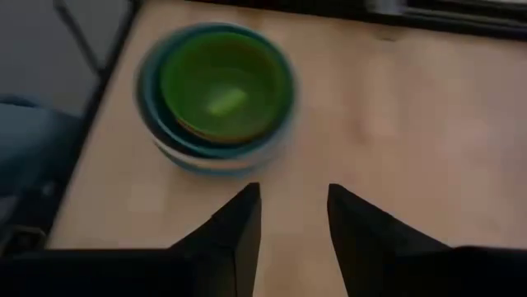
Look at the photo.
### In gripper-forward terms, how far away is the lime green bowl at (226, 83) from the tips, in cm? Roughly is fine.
Approx. 20 centimetres.

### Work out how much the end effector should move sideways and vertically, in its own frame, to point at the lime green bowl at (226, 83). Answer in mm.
Left: 53 millimetres, then up: 21 millimetres.

